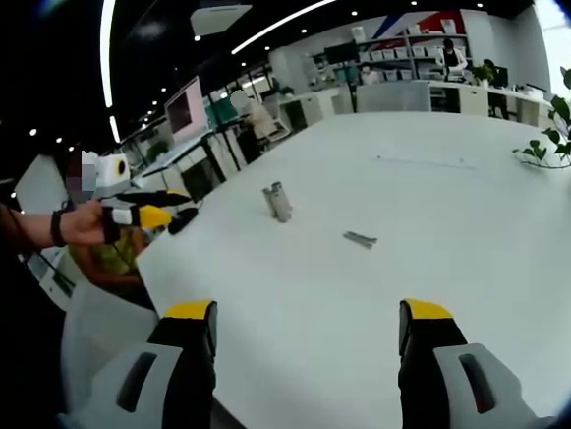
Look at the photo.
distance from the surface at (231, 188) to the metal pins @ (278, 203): 0.30m
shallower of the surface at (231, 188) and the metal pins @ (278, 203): The metal pins @ (278, 203)
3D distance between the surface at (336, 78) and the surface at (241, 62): 2.52m
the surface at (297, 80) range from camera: 4.57m
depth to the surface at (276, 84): 4.61m
